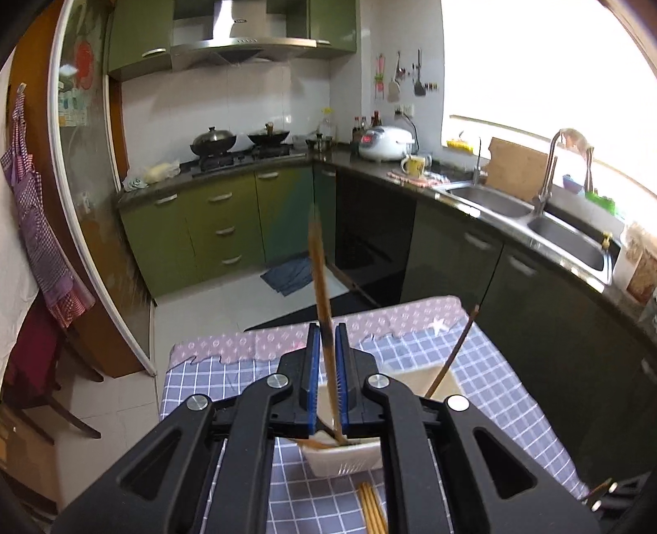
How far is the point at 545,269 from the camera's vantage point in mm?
543

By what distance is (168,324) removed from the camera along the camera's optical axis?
1375mm

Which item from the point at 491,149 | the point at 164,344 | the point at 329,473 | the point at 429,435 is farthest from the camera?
the point at 164,344

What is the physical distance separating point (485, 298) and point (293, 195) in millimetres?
1308

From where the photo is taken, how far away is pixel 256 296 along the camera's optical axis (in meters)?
1.638

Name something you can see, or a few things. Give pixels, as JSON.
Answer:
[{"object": "blurred brown chopstick", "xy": [320, 279]}, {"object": "steel sink", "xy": [566, 242]}]

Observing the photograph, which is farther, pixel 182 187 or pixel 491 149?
pixel 182 187

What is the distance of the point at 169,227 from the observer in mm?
1311

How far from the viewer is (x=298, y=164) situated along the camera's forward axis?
1.552m

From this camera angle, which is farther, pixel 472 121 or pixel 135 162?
pixel 135 162

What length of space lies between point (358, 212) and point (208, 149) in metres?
1.023

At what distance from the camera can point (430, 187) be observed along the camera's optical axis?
0.964 meters

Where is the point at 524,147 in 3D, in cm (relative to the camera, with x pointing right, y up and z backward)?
(95.4, 57.8, -86.6)

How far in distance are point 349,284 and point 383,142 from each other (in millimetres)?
924

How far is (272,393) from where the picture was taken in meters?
0.072

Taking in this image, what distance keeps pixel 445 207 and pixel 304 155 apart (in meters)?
1.094

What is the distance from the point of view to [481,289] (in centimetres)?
79.1

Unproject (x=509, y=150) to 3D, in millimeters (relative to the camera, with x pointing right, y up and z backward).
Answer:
(904, 584, -941)
